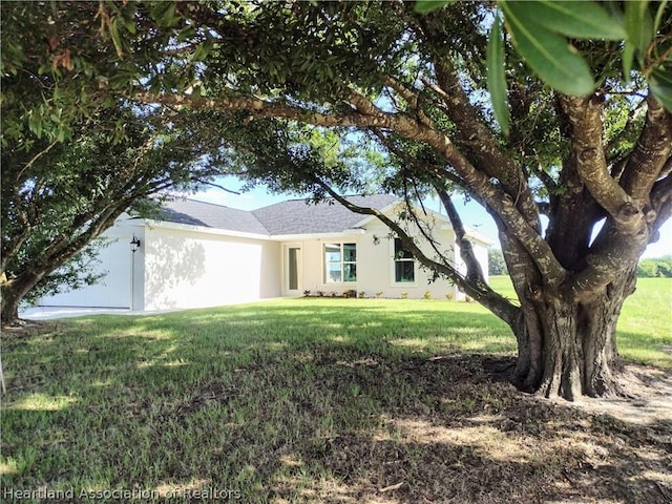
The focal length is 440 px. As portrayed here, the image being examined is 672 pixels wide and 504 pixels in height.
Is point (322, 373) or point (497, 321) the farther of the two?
point (497, 321)

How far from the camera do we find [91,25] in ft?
6.56

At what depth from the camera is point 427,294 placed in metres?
17.1

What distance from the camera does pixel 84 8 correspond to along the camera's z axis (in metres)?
2.05

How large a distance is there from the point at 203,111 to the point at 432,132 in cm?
273

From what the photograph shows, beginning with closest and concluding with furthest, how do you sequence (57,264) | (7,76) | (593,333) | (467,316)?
1. (7,76)
2. (593,333)
3. (57,264)
4. (467,316)

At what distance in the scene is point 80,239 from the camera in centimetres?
920

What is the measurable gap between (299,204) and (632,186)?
18.9 metres

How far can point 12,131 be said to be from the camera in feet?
7.20

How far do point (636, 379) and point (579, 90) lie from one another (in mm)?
5995

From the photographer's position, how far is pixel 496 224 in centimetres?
504

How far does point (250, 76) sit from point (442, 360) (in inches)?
190

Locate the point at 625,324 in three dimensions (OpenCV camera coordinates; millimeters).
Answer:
(7157, 1805, 10766)

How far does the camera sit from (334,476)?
3152 mm

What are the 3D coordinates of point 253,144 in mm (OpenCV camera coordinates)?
(-1112, -1452, 5871)

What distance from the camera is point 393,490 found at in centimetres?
297

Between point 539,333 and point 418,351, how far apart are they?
248cm

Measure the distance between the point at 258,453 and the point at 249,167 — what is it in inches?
181

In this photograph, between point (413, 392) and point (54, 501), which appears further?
point (413, 392)

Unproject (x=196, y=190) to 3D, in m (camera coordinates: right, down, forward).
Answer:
(-3.02, -1.33, 9.44)

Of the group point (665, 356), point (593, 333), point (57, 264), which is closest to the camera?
point (593, 333)

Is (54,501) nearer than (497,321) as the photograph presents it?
Yes

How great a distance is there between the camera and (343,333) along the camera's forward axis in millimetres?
8812
